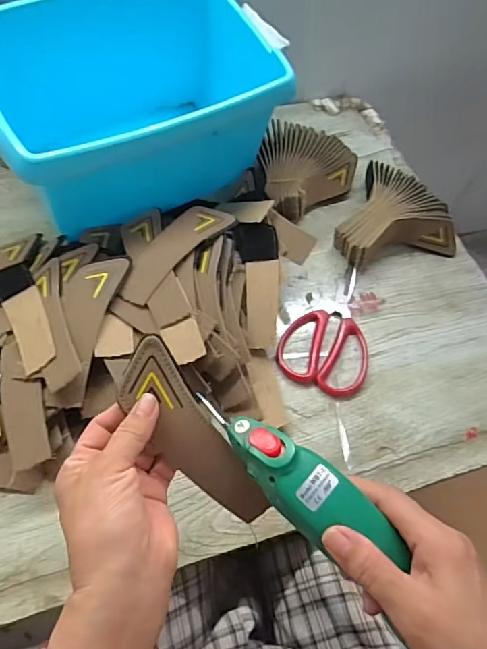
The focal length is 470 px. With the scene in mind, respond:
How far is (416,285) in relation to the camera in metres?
0.596

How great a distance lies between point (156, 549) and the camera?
0.856ft

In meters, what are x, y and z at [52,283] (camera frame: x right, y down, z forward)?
(-0.195, -0.042, 0.477)

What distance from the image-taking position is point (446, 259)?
0.626 meters

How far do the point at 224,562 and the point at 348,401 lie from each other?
22.0cm

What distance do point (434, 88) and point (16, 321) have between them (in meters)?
1.574

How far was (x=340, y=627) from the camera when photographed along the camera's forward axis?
414 millimetres

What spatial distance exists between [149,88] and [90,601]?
0.633m

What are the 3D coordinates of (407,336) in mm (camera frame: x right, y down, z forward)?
(194, 15, 554)

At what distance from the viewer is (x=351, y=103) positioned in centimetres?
78.4

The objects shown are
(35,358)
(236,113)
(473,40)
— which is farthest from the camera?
(473,40)

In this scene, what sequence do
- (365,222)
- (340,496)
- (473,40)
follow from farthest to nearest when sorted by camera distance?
(473,40), (365,222), (340,496)

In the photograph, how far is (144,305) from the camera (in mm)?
466

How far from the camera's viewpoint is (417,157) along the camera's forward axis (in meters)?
1.726

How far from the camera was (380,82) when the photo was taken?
161.5 centimetres

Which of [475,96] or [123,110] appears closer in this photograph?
[123,110]

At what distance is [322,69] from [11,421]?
165.4 centimetres

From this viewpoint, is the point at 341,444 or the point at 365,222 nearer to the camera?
the point at 341,444

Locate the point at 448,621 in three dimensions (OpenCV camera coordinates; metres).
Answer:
(0.104, 0.151, 0.239)

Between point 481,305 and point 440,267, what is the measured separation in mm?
72

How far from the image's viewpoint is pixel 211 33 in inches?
24.83

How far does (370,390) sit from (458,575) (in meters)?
0.269
